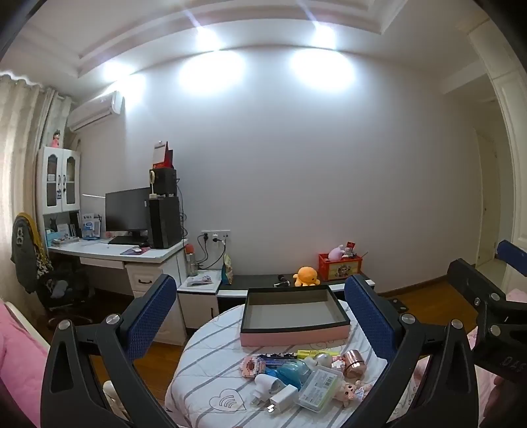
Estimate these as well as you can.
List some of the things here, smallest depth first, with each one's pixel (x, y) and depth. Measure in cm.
1. white charger plug: [267, 386], 26.5 cm
2. rose gold metal cup: [355, 367], 28.7 cm
3. blue translucent bottle: [295, 373], 29.8 cm
4. pink cardboard box: [286, 316], 56.0 cm
5. black computer tower: [165, 229], 132.9 cm
6. orange plush toy: [306, 276], 136.8 cm
7. red toy box: [342, 269], 143.6 cm
8. black computer monitor: [126, 210], 147.8 cm
9. small plush doll: [336, 254], 147.8 cm

